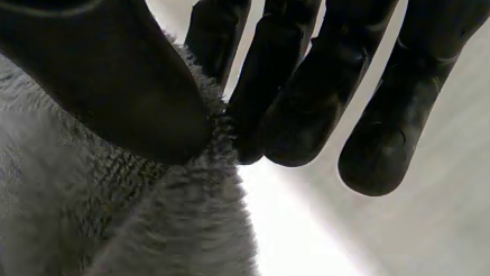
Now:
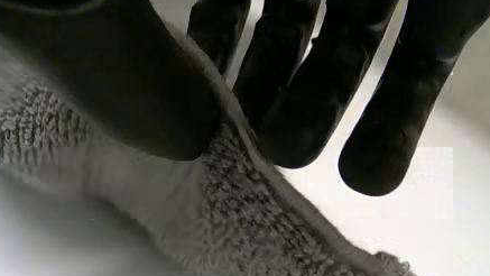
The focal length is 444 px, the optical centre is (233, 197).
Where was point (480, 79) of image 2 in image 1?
[400, 274]
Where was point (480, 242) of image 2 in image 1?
out of view
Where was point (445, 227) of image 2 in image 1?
out of view
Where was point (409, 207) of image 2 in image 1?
out of view
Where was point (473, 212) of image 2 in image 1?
out of view
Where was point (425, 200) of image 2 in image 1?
out of view
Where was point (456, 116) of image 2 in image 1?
out of view
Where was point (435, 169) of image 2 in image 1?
out of view
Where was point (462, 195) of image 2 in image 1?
out of view
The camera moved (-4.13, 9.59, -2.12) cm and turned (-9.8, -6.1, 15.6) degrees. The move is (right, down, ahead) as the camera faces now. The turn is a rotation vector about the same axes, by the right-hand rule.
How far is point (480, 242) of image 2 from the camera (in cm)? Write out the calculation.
Same point in image 1: out of view, so can't triangulate
Estimated depth ≈ 45.5 cm
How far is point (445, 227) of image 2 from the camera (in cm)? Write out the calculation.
Same point in image 1: out of view, so can't triangulate
Estimated depth ≈ 45.0 cm
